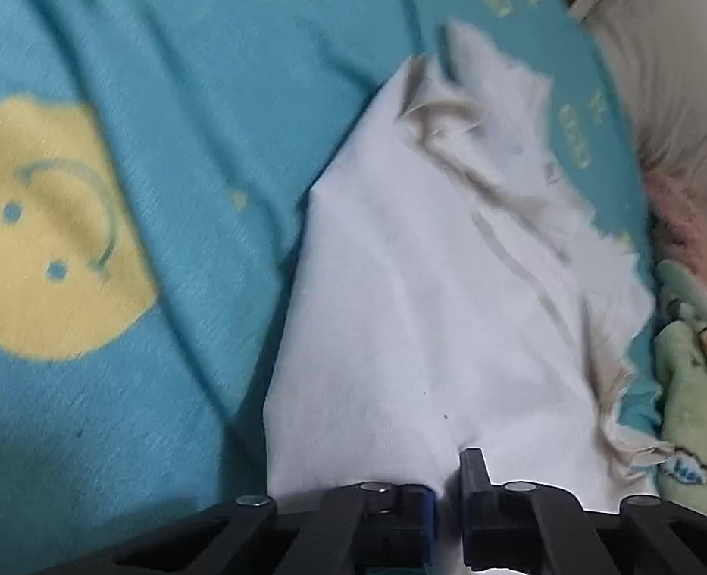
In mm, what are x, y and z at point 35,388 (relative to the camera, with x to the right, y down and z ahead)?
(-79, 23, 121)

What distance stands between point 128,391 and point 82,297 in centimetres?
2.7

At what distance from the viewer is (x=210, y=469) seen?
0.148 meters

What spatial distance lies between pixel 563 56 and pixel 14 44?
0.669m

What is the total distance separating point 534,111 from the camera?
381 mm

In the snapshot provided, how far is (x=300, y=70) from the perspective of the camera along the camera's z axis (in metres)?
0.223

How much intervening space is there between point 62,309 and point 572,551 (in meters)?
0.127

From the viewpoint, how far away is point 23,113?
0.129 meters

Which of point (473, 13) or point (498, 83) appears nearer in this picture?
point (498, 83)

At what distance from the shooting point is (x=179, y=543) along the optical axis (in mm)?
83

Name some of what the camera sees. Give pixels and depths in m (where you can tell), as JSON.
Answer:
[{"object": "white shirt", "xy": [442, 298]}, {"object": "green patterned blanket", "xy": [700, 395], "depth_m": 0.608}, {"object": "grey pillow", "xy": [684, 116], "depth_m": 0.832}]

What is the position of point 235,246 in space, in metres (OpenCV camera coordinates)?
(-0.037, -0.013, 0.175)

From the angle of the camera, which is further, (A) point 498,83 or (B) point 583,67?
(B) point 583,67

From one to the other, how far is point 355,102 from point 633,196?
69.0 centimetres

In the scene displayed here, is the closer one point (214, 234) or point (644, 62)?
point (214, 234)

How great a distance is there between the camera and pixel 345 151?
214 millimetres

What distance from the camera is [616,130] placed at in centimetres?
79.0

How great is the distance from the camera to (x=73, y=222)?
0.452 ft
